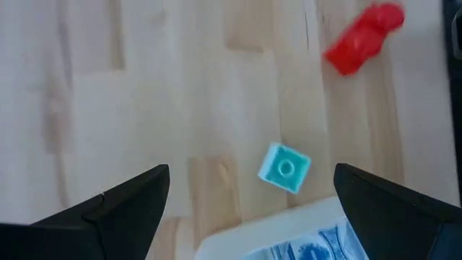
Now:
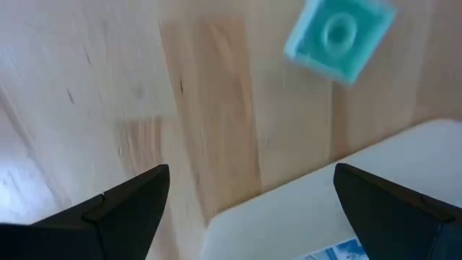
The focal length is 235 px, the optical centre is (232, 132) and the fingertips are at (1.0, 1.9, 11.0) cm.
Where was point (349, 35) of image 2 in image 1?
[291, 169]
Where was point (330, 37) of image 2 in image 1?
[282, 170]
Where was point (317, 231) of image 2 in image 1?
out of view
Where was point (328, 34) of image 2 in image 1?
[281, 169]
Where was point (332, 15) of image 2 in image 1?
[281, 160]
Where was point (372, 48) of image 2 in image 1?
[303, 176]
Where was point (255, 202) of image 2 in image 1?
out of view
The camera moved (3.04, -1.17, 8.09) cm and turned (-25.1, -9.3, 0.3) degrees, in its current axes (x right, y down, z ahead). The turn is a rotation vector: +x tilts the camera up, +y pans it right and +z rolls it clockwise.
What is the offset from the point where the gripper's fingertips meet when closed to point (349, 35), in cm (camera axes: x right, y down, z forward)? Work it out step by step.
Same point in image 1: (291, 169)
Lens distortion: small, but the point shifts too little to triangulate reliably
Depth ≈ 9.8 cm
Right of the camera = (x - centre x) * depth / focal length = (349 - 232) * 9.8 / 235 = 4.9 cm
Down from the camera = (y - centre y) * depth / focal length = (35 - 132) * 9.8 / 235 = -4.0 cm
Offset = (right, down, depth) - fingertips = (4.9, -4.0, 9.8) - (1.0, 1.9, 11.0) = (3.9, -5.9, -1.2) cm
Is that point where the fingertips would close? no
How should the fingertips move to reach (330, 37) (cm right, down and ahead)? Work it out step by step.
Same point in image 1: (282, 170)
Lens distortion: small
Without the rotation = (282, 170) rotated by (25.1, 9.3, -0.3) degrees = (326, 64)
Shift in y = 64 - 37 = 27 px
Pixels from centre = 64 - 132 = -68 px
Depth = (focal length * move down - pixels from centre * move ahead) / shift = (235 * (-1.17) - (-68) * 8.09) / 27 = (-274.95 - (-550.12)) / 27 = 275.17 / 27 = 10.2 cm
Right of the camera = (x - centre x) * depth / focal length = (330 - 232) * 10.2 / 235 = 4.3 cm
Down from the camera = (y - centre y) * depth / focal length = (37 - 132) * 10.2 / 235 = -4.1 cm
Offset = (right, down, depth) - fingertips = (4.3, -4.1, 10.2) - (1.0, 1.9, 11.0) = (3.3, -6.0, -0.8) cm
Is that point where the fingertips would close? no
